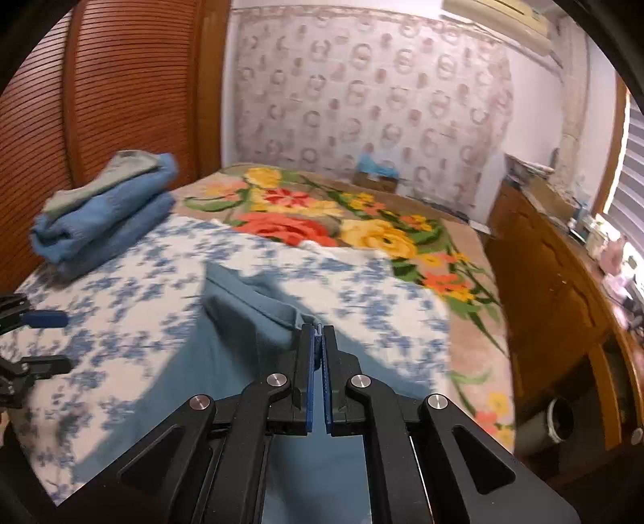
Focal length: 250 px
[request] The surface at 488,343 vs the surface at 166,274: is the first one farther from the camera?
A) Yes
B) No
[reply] A
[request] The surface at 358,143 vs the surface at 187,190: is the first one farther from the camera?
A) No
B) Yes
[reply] B
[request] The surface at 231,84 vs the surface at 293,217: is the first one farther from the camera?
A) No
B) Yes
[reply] B
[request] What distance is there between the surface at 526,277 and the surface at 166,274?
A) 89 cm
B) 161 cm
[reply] B
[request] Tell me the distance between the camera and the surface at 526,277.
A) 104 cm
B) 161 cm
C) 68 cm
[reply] A
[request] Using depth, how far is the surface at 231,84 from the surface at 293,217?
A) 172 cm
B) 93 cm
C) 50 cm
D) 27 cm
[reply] A
